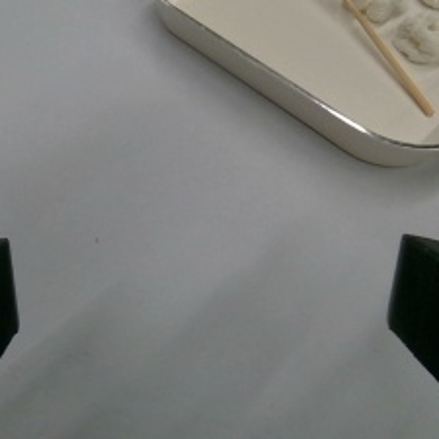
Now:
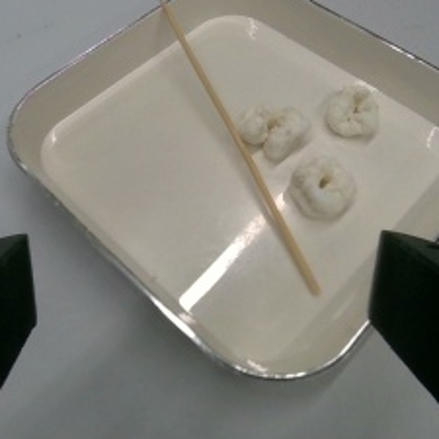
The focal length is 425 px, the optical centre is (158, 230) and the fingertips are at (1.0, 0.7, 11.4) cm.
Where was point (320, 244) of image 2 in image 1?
[428, 82]
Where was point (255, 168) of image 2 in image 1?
[362, 26]
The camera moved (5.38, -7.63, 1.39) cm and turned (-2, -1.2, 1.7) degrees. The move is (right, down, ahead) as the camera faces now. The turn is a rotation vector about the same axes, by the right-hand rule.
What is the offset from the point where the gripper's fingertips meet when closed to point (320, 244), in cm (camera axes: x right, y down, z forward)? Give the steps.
Match in image 1: (428, 82)
Lens distortion: small
Without the rotation = (428, 82) rotated by (2, 1.2, -1.7) degrees = (440, 55)
Disparity in y = 55 - 244 = -189 px
Pixels from centre = 55 - 230 = -175 px
Depth = (focal length * move down - pixels from centre * move ahead) / disparity = (425 * (-7.63) - (-175) * 1.39) / (-189) = (-3242.75 - (-243.25)) / (-189) = -2999.5 / (-189) = 15.9 cm
Right of the camera = (x - centre x) * depth / focal length = (320 - 158) * 15.9 / 425 = 6.1 cm
Down from the camera = (y - centre y) * depth / focal length = (244 - 230) * 15.9 / 425 = 0.5 cm
From the fingertips = (right, down, depth) - fingertips = (6.1, 0.5, 15.9) - (1.0, 0.7, 11.4) = (5.1, -0.2, 4.5) cm
Is that point where the fingertips would close? no
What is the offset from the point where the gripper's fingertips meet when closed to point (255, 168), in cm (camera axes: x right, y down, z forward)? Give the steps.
Match in image 1: (362, 26)
Lens distortion: small
Without the rotation = (362, 26) rotated by (2, 1.2, -1.7) degrees = (370, -1)
Disparity in y = -1 - 168 = -169 px
Pixels from centre = -1 - 230 = -231 px
Depth = (focal length * move down - pixels from centre * move ahead) / disparity = (425 * (-7.63) - (-231) * 1.39) / (-169) = (-3242.75 - (-321.09)) / (-169) = -2921.66 / (-169) = 17.3 cm
Right of the camera = (x - centre x) * depth / focal length = (255 - 158) * 17.3 / 425 = 3.9 cm
Down from the camera = (y - centre y) * depth / focal length = (168 - 230) * 17.3 / 425 = -2.5 cm
From the fingertips = (right, down, depth) - fingertips = (3.9, -2.5, 17.3) - (1.0, 0.7, 11.4) = (2.9, -3.2, 5.9) cm
Is that point where the fingertips would close? no
